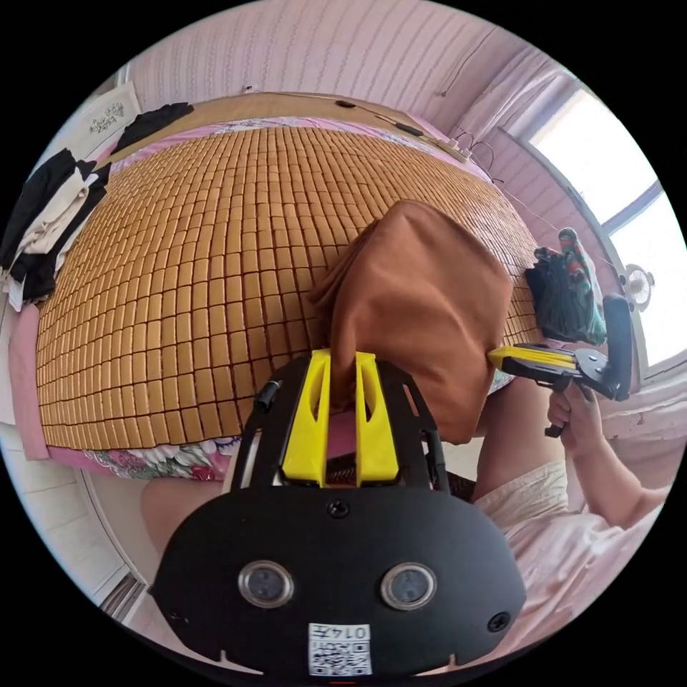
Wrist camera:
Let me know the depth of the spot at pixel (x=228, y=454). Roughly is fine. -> About 203 mm
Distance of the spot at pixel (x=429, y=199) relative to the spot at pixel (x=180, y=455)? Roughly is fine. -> About 737 mm
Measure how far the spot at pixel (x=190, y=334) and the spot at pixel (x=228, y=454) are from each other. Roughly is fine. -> About 157 mm
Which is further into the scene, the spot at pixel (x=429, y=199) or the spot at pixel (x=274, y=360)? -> The spot at pixel (x=429, y=199)
